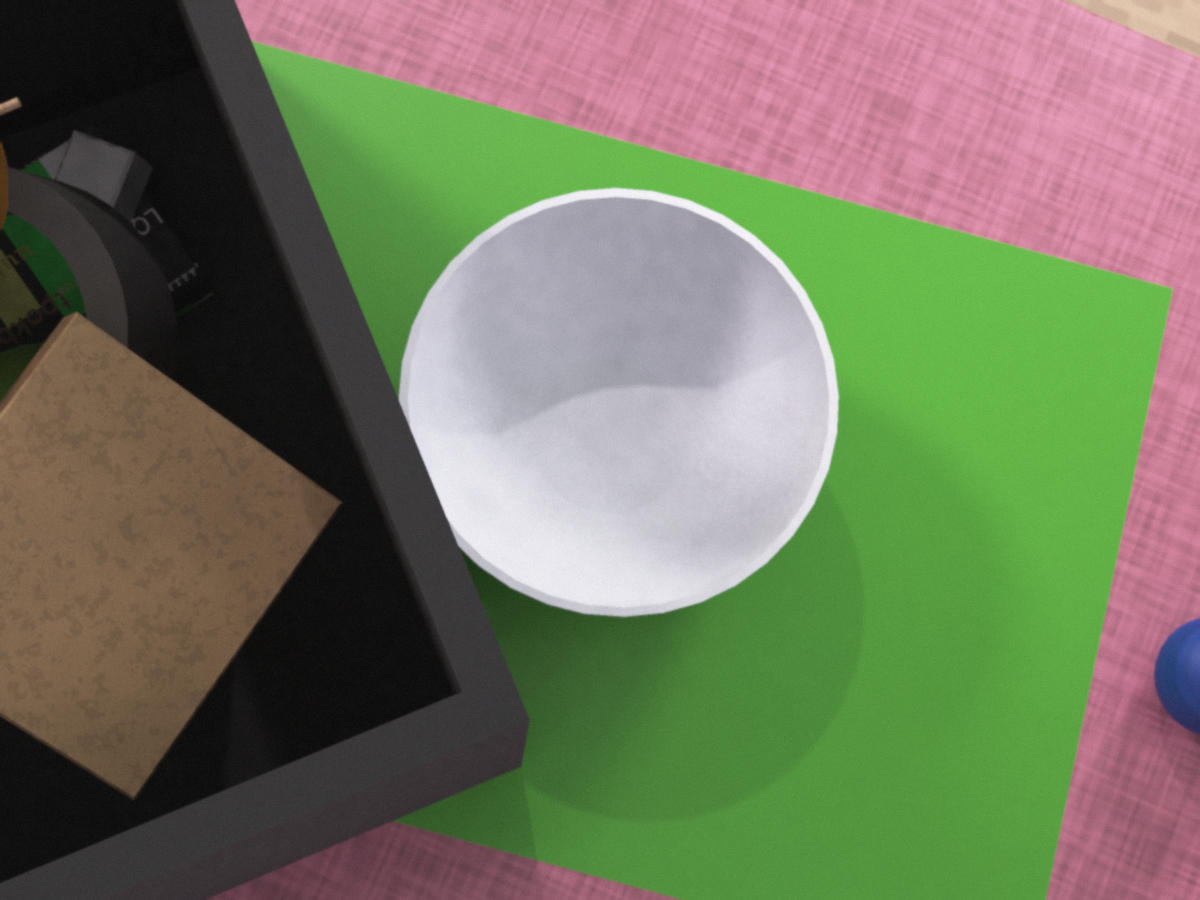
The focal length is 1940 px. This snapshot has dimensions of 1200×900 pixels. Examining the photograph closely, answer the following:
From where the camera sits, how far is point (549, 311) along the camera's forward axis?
705 mm

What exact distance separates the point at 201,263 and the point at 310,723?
0.174m

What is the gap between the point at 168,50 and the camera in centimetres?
70.8

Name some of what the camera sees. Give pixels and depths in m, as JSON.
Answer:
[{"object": "block", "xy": [105, 172], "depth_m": 0.663}]

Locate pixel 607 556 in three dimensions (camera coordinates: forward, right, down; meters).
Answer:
(0.690, 0.003, 0.038)

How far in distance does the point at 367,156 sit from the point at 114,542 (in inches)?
9.78

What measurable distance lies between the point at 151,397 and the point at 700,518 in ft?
0.766

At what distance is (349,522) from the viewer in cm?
69.7

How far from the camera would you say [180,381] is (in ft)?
2.312

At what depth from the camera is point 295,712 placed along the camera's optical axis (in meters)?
0.682

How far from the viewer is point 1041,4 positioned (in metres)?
0.756

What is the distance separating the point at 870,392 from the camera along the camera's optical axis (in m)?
0.719

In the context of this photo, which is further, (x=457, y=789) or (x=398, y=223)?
(x=398, y=223)

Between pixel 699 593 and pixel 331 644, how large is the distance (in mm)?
139

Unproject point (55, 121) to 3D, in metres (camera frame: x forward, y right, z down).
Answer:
(0.723, -0.203, -0.122)

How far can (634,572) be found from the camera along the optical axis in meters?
0.682

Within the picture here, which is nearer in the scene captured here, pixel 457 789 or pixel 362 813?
pixel 362 813
